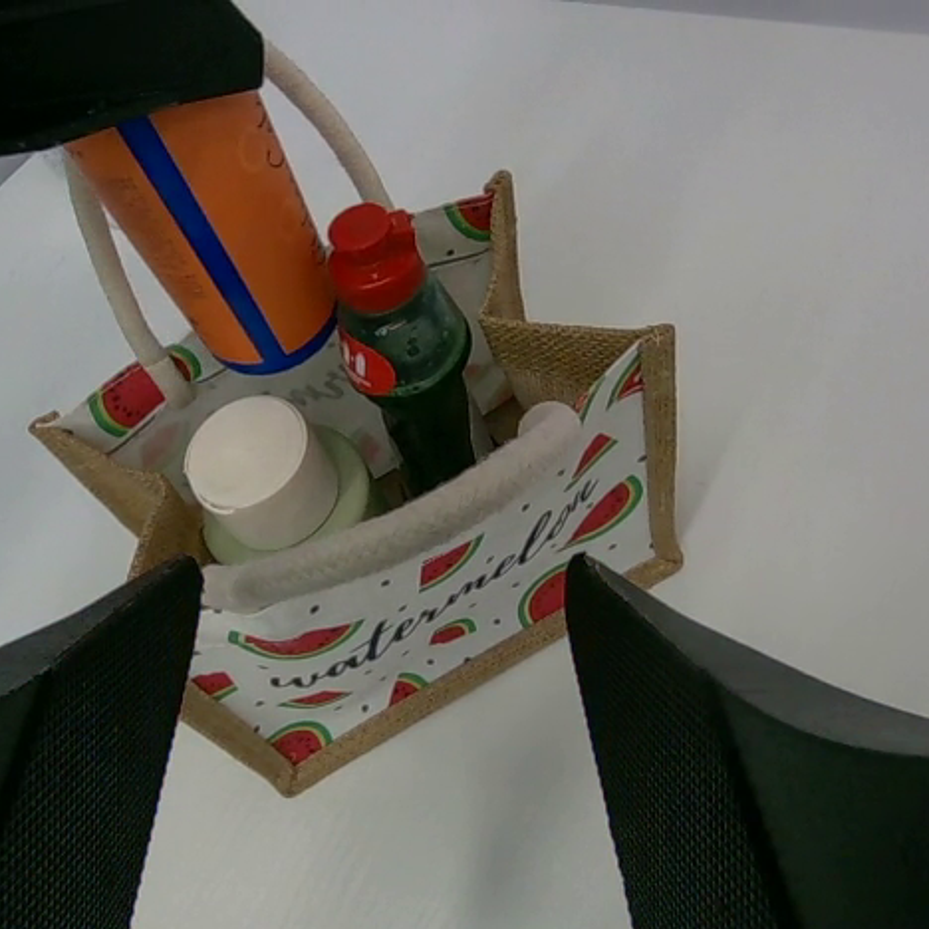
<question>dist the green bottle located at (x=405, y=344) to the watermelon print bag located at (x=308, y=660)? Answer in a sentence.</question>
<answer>It comes to 0.115 m.</answer>
